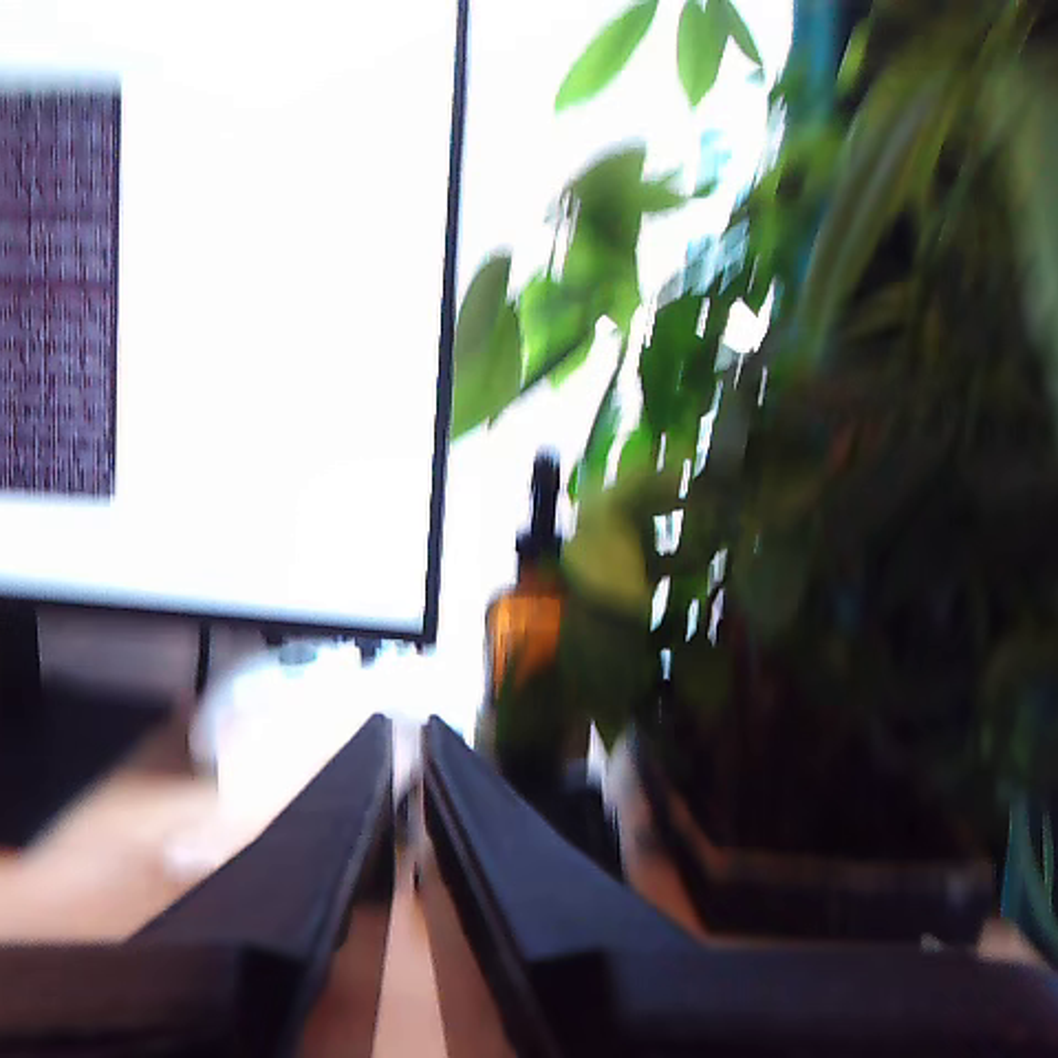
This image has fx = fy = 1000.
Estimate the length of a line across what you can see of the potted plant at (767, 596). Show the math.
Actual size ≈ 37.0 cm
Edges: (767, 164), (767, 929)
Apparent size = 929 - 164 = 765 px
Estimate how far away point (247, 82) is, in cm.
44.2
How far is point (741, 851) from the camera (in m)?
0.436
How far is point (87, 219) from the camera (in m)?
0.462
